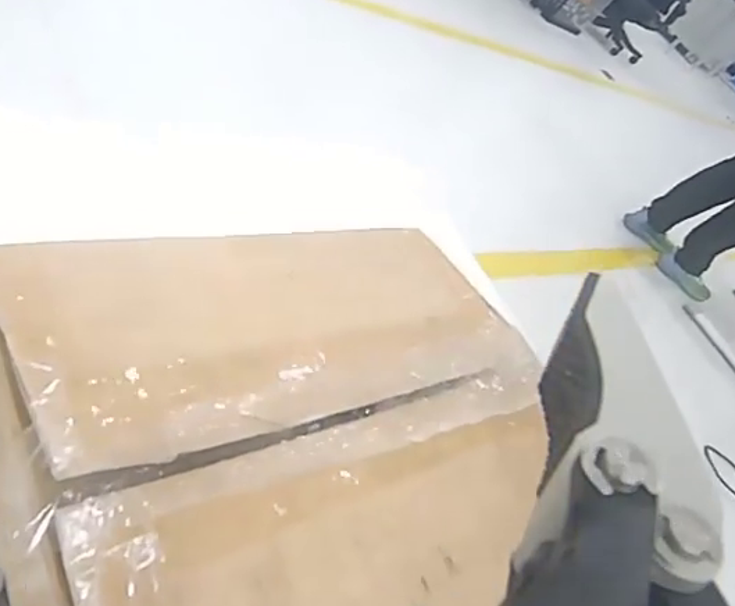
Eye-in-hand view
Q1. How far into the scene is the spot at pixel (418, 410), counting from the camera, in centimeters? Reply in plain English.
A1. From where the picture was taken, the spot at pixel (418, 410) is about 34.7 centimeters away.

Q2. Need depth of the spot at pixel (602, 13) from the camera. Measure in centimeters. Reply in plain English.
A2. The z-distance from the camera to the spot at pixel (602, 13) is 561.1 centimeters.

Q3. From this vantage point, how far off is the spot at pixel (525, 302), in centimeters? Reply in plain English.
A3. The distance between the lens and the spot at pixel (525, 302) is 228.3 centimeters.

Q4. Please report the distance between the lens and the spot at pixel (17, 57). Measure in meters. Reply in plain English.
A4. From the lens, the spot at pixel (17, 57) is about 1.465 meters away.

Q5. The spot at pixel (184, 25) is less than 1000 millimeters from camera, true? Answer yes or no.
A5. No.

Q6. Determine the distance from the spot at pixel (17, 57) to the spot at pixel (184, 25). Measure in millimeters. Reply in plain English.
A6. A string stretched from the spot at pixel (17, 57) to the spot at pixel (184, 25) would measure 668 millimeters.

